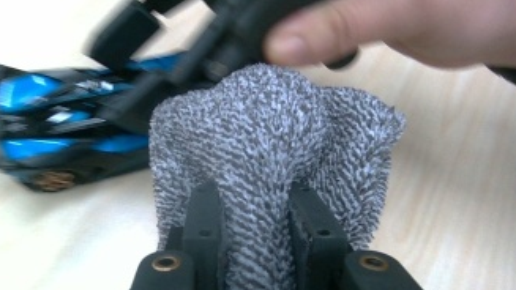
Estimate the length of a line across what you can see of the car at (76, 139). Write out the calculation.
Actual size ≈ 6.6 cm
Endpoints: (72, 69), (80, 184)
Size in pixels = √((80 − 72)² + (184 − 69)²) = 115 px
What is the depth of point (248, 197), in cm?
8.0
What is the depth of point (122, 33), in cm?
18.4
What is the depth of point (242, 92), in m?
0.094
